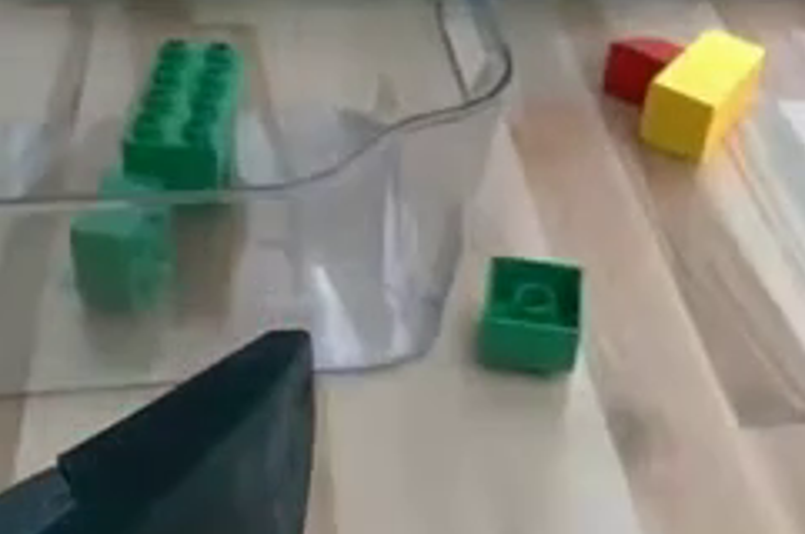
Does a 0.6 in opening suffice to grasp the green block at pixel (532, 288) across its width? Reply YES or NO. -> NO.
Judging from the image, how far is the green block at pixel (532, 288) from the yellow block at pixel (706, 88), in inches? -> I'd say 5.9 in.
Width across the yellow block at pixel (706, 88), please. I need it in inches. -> 1.4 in wide.
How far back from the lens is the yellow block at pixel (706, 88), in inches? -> It's about 18.2 in away.
